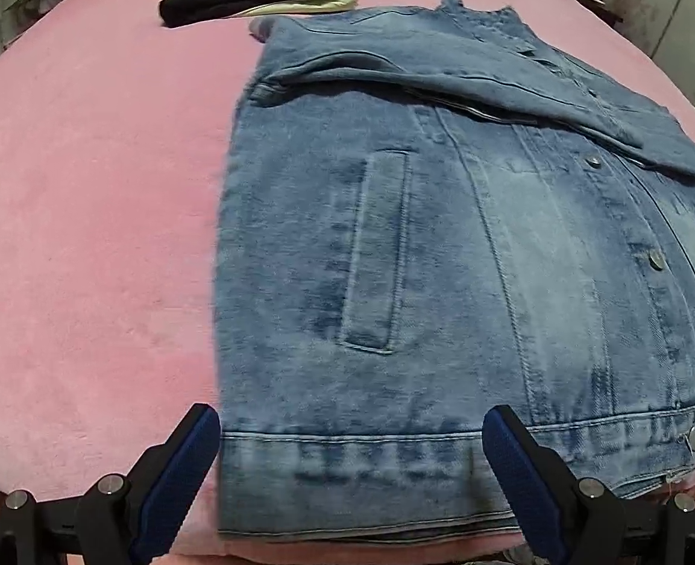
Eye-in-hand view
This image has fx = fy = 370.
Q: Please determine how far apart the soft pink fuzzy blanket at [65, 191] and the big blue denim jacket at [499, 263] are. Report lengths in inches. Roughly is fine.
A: roughly 11 in
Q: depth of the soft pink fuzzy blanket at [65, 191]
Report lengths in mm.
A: roughly 207 mm
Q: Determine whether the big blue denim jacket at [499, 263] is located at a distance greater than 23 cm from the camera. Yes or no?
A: no
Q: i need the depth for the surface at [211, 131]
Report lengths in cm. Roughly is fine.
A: roughly 24 cm
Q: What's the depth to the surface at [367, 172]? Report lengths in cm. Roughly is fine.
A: roughly 20 cm
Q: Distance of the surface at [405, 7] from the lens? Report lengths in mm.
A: roughly 405 mm
